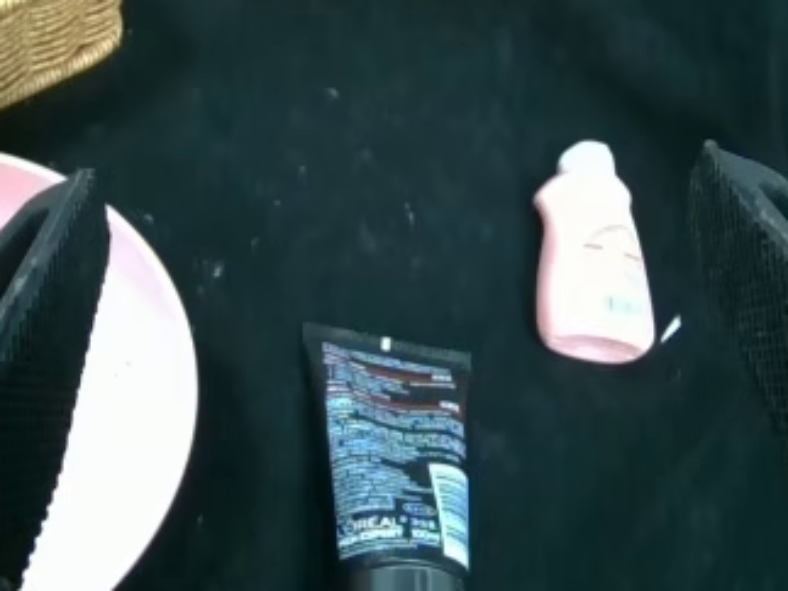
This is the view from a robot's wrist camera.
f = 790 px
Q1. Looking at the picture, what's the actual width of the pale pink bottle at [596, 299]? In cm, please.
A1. 4.8 cm

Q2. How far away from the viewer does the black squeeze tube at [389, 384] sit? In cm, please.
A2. 31.4 cm

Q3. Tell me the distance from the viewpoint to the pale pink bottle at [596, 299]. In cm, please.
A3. 35.3 cm

